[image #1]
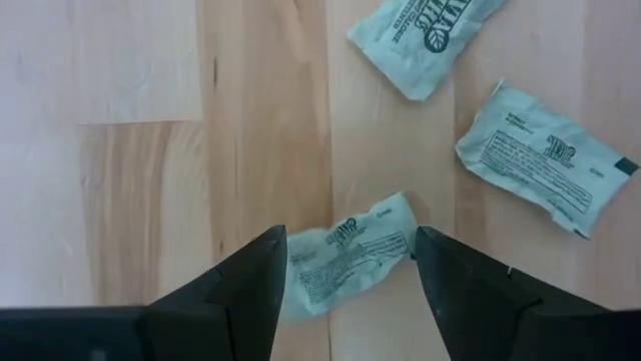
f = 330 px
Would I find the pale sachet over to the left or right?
right
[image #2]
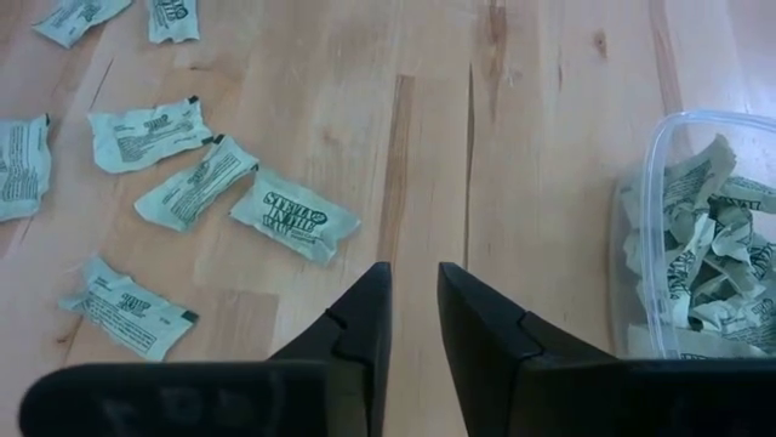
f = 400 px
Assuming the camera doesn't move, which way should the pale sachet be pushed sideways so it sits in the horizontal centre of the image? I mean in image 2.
right
